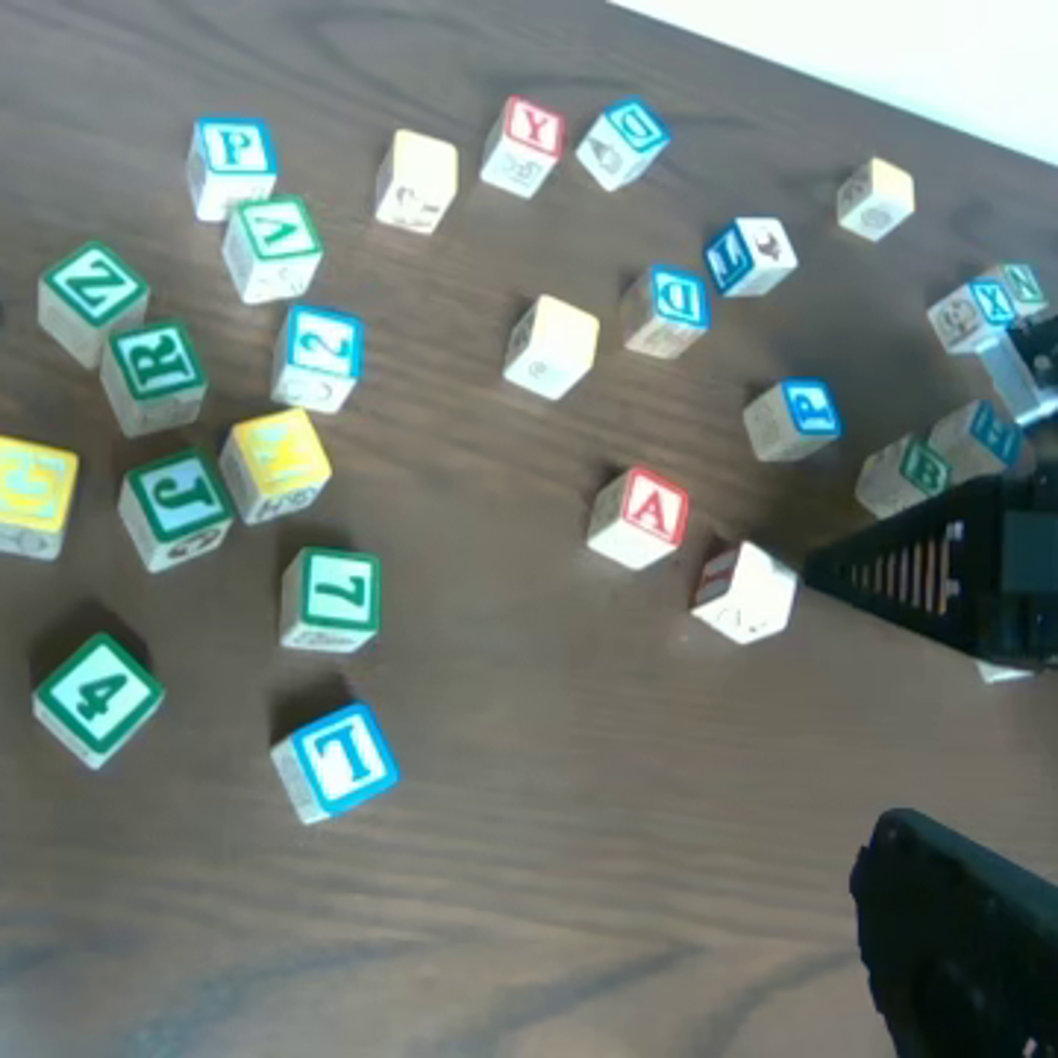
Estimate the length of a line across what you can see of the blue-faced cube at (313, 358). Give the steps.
Real size ~ 3.4 cm
Endpoints: (276, 349), (359, 369)
Apparent size = sqrt((359 - 276)**2 + (369 - 349)**2) = 85 px
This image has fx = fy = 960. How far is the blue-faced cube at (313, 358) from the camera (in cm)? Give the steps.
Distance = focal length * real size / apparent size = 960 * 3.4 / 85 = 38.4 cm
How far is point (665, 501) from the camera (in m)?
0.412
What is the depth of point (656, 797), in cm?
39.4
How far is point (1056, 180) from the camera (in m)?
0.677
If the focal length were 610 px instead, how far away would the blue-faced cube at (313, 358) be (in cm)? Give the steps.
Distance = focal length * real size / apparent size = 610 * 3.4 / 85 = 24.4 cm
